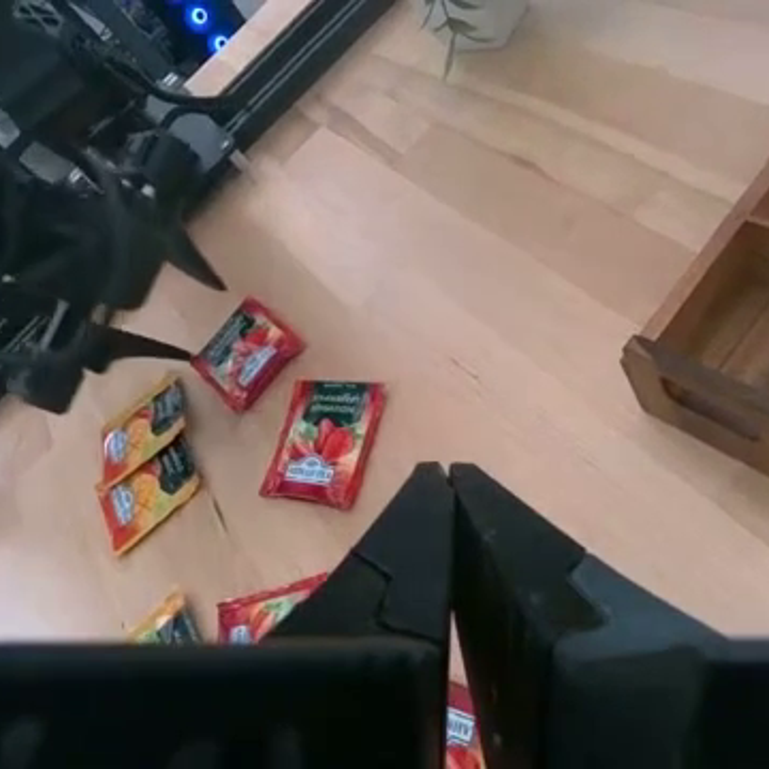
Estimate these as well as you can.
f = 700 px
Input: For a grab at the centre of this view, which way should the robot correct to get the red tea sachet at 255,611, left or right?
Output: Left.
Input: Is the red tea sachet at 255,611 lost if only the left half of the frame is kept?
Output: No.
